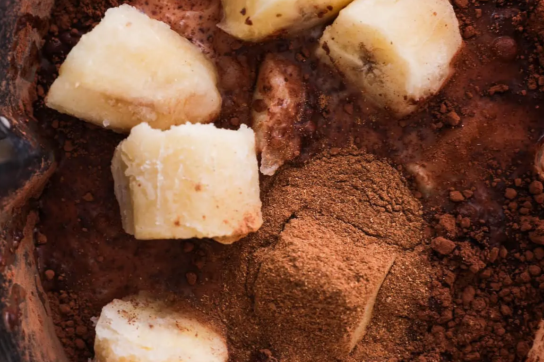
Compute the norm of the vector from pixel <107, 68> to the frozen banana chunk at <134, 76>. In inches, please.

The 3D distance between pixel <107, 68> and the frozen banana chunk at <134, 76> comes to 0.2 inches.

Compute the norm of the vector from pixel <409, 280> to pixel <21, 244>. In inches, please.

The 3D distance between pixel <409, 280> and pixel <21, 244> comes to 3.3 inches.

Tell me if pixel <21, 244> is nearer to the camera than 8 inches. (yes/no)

no

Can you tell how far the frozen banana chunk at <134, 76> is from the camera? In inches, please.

Measured from the camera, the frozen banana chunk at <134, 76> is 9.6 inches away.

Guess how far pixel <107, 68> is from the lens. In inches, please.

The camera depth at pixel <107, 68> is 9.6 inches.

